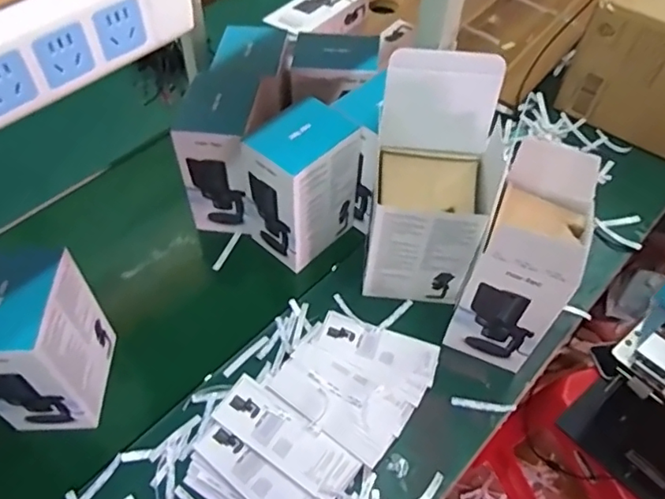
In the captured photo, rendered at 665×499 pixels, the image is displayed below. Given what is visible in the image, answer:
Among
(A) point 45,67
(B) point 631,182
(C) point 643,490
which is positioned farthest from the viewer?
(B) point 631,182

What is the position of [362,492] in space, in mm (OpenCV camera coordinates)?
(39, 318, 723)

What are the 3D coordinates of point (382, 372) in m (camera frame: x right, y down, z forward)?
(0.074, 0.181, 0.816)

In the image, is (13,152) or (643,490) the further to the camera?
(13,152)

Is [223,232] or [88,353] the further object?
[223,232]

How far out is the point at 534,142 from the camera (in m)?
0.724

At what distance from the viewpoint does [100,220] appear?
1150 mm

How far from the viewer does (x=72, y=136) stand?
4.074 feet

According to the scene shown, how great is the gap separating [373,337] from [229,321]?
2.596 ft

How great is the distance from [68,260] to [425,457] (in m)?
0.541

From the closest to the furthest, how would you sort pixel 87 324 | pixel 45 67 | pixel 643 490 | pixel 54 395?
pixel 45 67, pixel 54 395, pixel 87 324, pixel 643 490

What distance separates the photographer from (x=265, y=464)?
71.8cm

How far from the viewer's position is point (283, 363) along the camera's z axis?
80.8 cm

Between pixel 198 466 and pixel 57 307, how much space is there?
280 mm

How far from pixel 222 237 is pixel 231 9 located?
3.122ft

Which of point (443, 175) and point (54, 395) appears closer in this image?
point (54, 395)

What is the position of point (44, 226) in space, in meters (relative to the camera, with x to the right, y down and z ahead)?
(-0.571, -0.046, 1.053)

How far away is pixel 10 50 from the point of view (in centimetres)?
30.7

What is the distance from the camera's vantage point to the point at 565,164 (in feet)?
2.375

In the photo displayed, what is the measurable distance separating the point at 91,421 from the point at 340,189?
510mm

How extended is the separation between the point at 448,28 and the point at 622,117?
0.647 meters

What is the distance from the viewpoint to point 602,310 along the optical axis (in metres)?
1.323

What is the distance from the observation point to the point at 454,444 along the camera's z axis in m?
0.765
